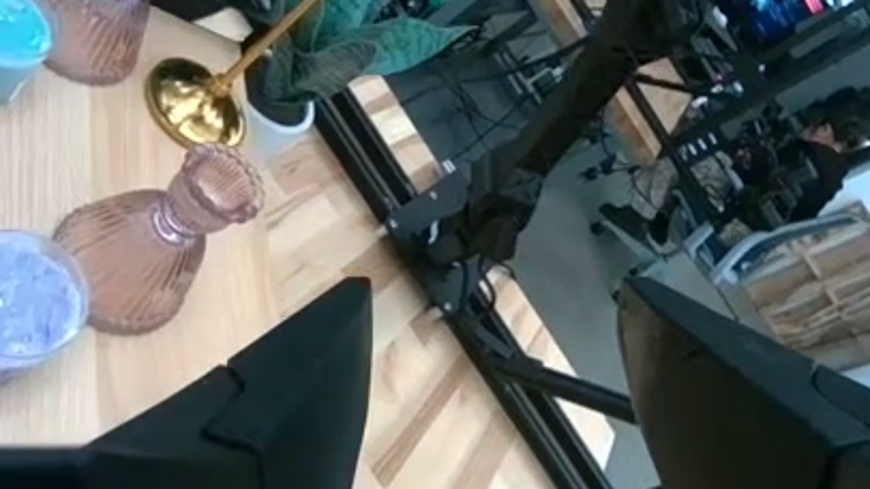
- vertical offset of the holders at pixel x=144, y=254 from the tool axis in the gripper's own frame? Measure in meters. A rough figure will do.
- Go 0.08 metres down.
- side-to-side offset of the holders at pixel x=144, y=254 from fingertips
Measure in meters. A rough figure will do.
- That's 0.14 metres to the left.
